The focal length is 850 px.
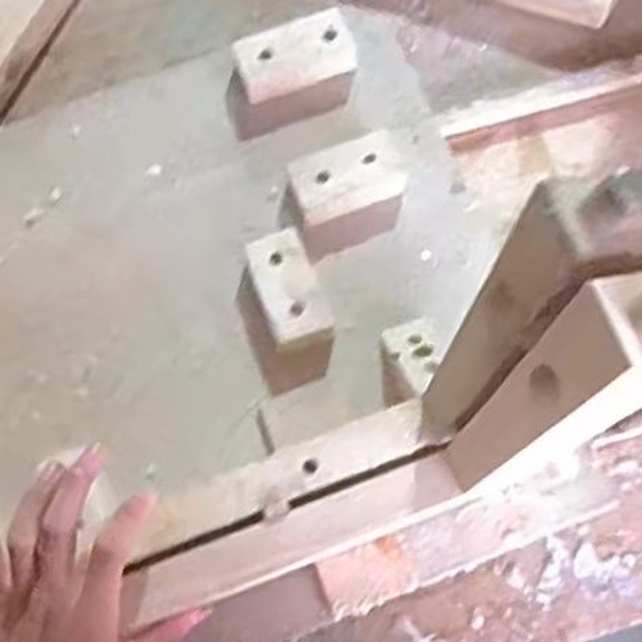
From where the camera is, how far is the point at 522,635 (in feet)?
1.79

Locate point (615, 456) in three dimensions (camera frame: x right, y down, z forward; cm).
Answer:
(20.3, 9.4, 57.8)

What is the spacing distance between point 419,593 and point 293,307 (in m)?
0.21

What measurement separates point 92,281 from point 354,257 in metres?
0.19

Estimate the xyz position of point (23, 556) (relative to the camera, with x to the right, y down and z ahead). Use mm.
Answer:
(-155, 123, 442)

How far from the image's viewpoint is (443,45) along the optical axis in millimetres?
703

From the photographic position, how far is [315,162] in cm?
59.7

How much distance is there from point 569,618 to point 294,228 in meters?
0.32

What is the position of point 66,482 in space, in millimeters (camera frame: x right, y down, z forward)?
(-134, 85, 450)

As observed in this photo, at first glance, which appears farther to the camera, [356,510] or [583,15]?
[583,15]

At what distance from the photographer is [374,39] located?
652mm

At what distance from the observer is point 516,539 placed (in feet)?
1.76

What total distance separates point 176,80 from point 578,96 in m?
0.31

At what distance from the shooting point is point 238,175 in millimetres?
630

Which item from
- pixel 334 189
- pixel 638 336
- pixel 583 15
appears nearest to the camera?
pixel 638 336

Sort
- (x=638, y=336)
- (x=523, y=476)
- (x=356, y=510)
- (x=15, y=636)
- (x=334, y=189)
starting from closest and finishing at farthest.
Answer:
(x=638, y=336), (x=15, y=636), (x=356, y=510), (x=523, y=476), (x=334, y=189)

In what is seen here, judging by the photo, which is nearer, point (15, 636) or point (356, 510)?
point (15, 636)

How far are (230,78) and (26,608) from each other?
40.6 cm

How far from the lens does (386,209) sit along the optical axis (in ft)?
2.01

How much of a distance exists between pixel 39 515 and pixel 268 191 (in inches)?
11.31

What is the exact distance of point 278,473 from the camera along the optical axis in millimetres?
494

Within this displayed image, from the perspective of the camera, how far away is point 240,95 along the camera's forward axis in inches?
25.50
